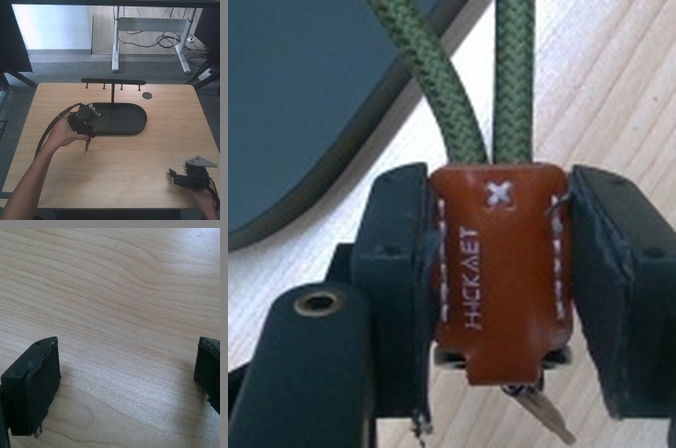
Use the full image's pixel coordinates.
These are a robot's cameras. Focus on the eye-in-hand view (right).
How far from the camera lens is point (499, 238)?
0.333 ft

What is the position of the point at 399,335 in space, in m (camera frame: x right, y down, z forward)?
(-0.007, 0.016, 0.082)

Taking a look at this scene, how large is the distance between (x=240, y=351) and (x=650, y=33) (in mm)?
191

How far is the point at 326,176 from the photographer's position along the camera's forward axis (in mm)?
205

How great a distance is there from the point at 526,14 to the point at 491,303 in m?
0.054

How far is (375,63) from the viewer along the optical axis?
0.717ft

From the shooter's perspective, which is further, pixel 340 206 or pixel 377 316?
pixel 340 206

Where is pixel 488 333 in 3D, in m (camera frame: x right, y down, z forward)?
(0.006, 0.019, 0.103)

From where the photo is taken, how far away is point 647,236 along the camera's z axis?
84 millimetres

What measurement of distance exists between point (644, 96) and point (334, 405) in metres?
0.188

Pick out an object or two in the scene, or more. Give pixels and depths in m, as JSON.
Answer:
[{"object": "brown leather key fob", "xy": [499, 287], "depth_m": 0.102}]

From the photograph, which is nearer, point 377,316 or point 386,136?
point 377,316

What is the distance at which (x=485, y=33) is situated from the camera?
220 millimetres

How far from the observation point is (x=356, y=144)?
20.8 centimetres

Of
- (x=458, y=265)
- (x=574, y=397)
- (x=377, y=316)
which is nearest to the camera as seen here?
(x=377, y=316)

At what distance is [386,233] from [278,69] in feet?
0.515

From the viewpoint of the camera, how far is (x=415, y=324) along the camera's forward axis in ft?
0.271

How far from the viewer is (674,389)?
82mm
